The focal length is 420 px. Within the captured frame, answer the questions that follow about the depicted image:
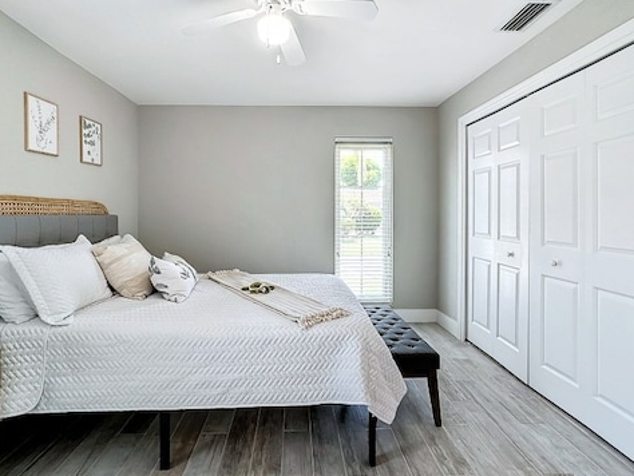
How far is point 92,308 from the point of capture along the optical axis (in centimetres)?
238

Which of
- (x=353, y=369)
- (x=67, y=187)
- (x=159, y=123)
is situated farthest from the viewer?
(x=159, y=123)

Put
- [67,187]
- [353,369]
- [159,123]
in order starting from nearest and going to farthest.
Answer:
[353,369]
[67,187]
[159,123]

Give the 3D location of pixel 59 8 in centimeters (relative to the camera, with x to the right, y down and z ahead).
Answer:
(-151, -134, 230)

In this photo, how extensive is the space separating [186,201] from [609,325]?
3878mm

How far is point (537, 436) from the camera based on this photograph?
8.14 feet

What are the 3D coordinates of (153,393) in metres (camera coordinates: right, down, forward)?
(-0.82, 0.77, 2.11)

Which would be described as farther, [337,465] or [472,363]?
[472,363]

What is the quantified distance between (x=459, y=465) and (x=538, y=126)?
2184 millimetres

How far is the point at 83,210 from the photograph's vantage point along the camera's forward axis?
3.35 metres

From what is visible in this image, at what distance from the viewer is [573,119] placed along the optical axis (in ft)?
8.29

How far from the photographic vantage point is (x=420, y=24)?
2.56 meters

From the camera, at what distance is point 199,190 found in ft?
15.0

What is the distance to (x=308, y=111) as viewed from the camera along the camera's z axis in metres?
4.56

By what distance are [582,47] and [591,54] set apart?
10cm

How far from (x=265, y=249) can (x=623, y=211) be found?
10.8 ft

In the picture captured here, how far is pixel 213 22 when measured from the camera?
2.09m

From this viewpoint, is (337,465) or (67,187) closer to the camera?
(337,465)

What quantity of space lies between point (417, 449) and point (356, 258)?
2592 mm

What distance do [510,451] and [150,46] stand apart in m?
3.40

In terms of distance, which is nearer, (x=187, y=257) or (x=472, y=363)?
(x=472, y=363)

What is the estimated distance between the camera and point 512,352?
3.32 m

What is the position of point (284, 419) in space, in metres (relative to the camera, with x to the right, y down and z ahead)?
(-0.21, 1.11, 2.65)
